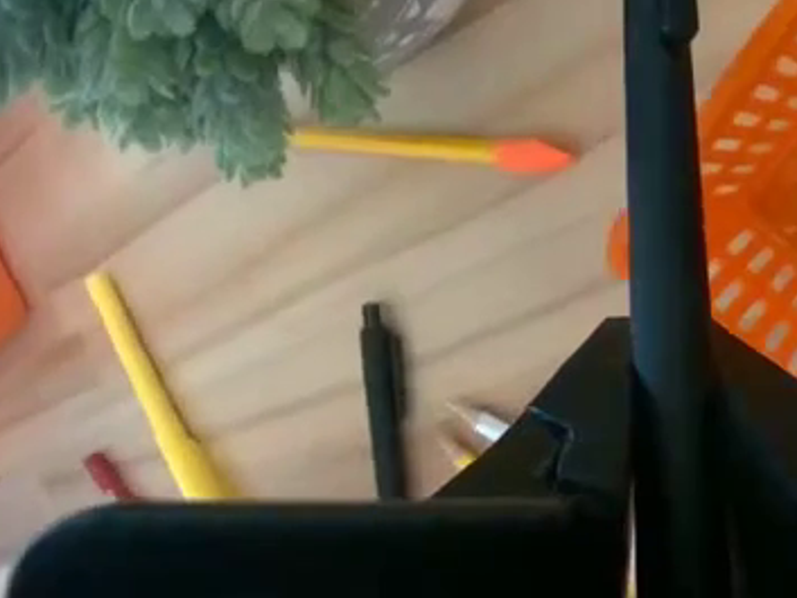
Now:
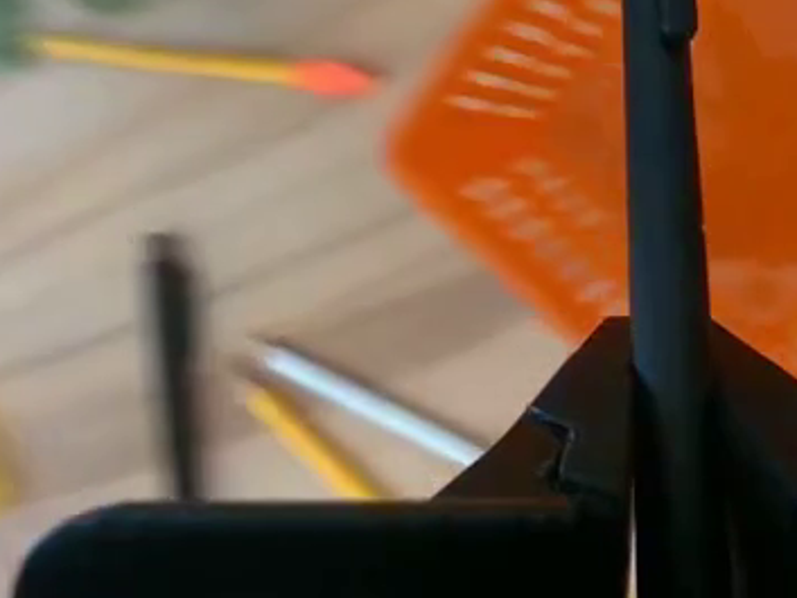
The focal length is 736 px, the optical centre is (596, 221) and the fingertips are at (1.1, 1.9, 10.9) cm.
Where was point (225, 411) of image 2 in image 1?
[435, 470]
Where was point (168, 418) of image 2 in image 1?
[388, 471]
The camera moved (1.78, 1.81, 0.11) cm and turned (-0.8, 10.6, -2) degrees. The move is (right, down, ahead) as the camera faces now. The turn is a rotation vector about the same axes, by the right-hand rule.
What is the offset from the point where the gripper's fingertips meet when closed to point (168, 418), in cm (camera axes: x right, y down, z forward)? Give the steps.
In image 1: (388, 471)
Lens distortion: small
With the camera's turn undone = (388, 471) rotated by (0.8, -10.6, 2) degrees = (223, 467)
Disparity in x = 223 − 168 = 55 px
Pixels from centre = 223 − 596 = -373 px
Depth = (focal length × move right − pixels from centre × move ahead) / disparity = (736 × 1.78 − (-373) × 0.11) / 55 = (1310.08 − (-41.03)) / 55 = 1351.11 / 55 = 24.6 cm
Right of the camera ≈ -14.5 cm
Down from the camera ≈ 6.6 cm
From the fingertips = (right, down, depth) − fingertips = (-14.5, 6.6, 24.6) − (1.1, 1.9, 10.9) = (-15.6, 4.7, 13.7) cm
Would the fingertips close on that exact spot? no
